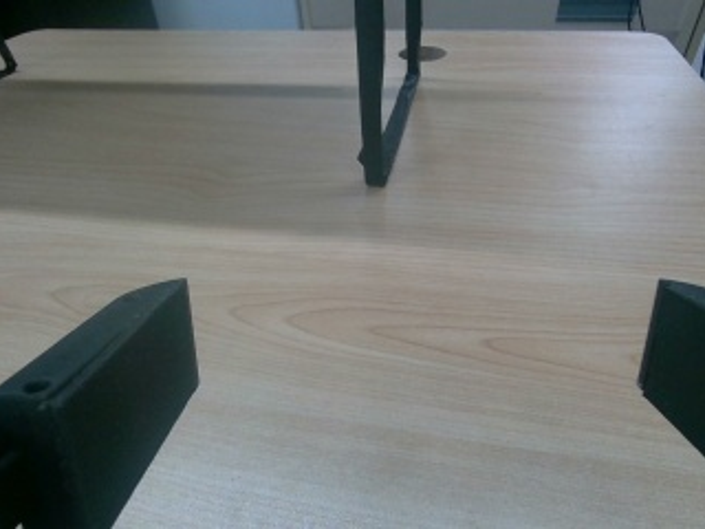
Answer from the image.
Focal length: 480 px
### Kindly provide the distance between pixel (289,424) and the shelf leg @ (373,102). Use m. Leave out the unit.
0.178

### Report the depth value at the shelf leg @ (373,102). Use m. Leave out the unit.
0.270

### What's the distance from my viewpoint to pixel (217,84), in m? Leave out the unit.
0.495

### How long would a straight line from pixel (479,413) to pixel (613,95) be, in m? Leave out the unit.
0.364

### Would you say pixel (228,164) is behind pixel (179,230), depth-wise, from the camera's view? Return a boolean.
true

### Can you measure pixel (179,230) to pixel (217,84), in m? Leave out the unit.
0.262

